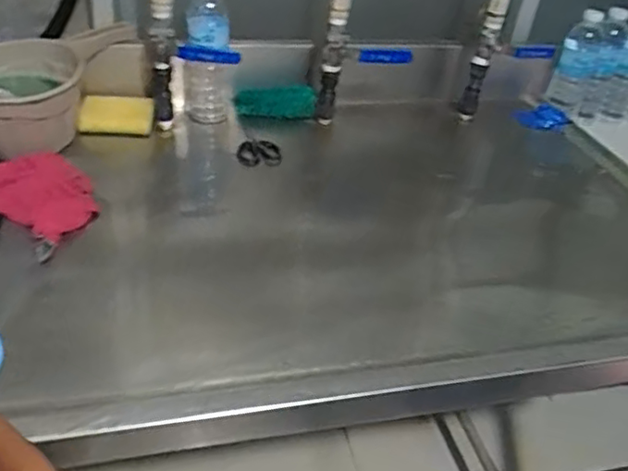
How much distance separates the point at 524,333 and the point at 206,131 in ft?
1.774

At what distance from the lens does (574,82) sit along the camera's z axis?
1079 millimetres

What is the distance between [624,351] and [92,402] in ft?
1.696

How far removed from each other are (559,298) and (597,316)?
0.044 metres

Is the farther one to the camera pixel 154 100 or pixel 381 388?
pixel 154 100

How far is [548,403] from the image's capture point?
65.94 inches

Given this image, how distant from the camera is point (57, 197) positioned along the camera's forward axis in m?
0.725

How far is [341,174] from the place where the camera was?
944 millimetres

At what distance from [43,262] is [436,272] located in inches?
17.13

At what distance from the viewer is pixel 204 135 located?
3.118 ft

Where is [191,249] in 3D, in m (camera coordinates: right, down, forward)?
(-0.144, 0.016, 0.741)

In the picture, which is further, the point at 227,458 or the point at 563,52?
the point at 227,458

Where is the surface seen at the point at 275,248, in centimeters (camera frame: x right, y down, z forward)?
(-4.7, 1.6, 75.9)

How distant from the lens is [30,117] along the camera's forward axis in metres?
0.775

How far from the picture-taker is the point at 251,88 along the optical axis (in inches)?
38.33

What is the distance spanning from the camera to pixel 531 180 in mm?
1026

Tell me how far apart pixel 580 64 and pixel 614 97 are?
10.1cm

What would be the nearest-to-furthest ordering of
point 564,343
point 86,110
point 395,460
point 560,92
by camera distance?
point 564,343 < point 86,110 < point 560,92 < point 395,460

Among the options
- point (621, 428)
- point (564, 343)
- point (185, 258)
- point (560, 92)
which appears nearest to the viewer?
point (564, 343)

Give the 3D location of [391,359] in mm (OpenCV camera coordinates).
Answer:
(75, 120, 616)

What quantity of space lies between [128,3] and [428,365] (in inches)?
26.81

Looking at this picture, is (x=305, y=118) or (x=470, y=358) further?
(x=305, y=118)

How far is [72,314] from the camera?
2.002 feet
